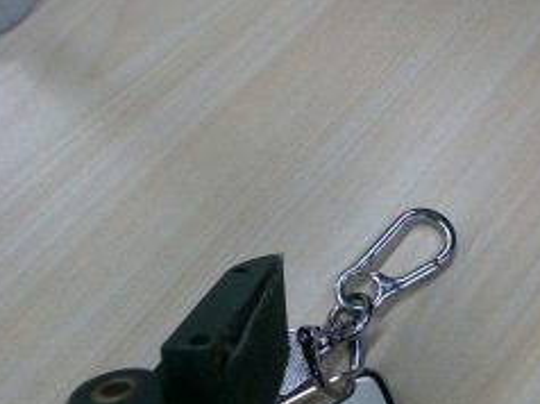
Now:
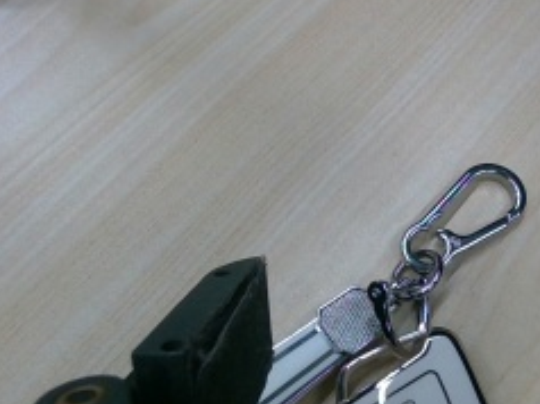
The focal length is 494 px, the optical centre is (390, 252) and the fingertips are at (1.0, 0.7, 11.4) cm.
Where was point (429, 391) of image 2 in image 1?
out of view
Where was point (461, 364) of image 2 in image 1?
out of view
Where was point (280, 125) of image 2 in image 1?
[227, 174]
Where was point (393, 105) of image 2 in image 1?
[334, 153]
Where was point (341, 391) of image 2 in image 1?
out of view
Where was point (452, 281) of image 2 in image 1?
[385, 321]
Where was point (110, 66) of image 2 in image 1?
[68, 119]
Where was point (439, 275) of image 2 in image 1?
[368, 317]
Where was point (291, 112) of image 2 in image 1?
[238, 161]
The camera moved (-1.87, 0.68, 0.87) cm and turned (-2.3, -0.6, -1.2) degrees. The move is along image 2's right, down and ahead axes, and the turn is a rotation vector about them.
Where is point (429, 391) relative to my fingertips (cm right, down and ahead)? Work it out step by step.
Match in image 1: out of view, so can't triangulate
Estimated depth ≈ 12.1 cm
Right of the camera = (x - centre x) × depth / focal length = (429 - 390) × 12.1 / 494 = 1.0 cm
Down from the camera = (y - centre y) × depth / focal length = (391 - 252) × 12.1 / 494 = 3.4 cm
Offset = (right, down, depth) - fingertips = (1.0, 3.4, 12.1) - (1.0, 0.7, 11.4) = (0.0, 2.7, 0.7) cm
Is that point where the fingertips would close? no
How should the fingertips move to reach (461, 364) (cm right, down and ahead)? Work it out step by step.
Match in image 1: out of view, so can't triangulate
Estimated depth ≈ 12.4 cm
Right of the camera = (x - centre x) × depth / focal length = (461 - 390) × 12.4 / 494 = 1.8 cm
Down from the camera = (y - centre y) × depth / focal length = (364 - 252) × 12.4 / 494 = 2.8 cm
Offset = (right, down, depth) - fingertips = (1.8, 2.8, 12.4) - (1.0, 0.7, 11.4) = (0.8, 2.1, 1.0) cm
Is that point where the fingertips would close? no
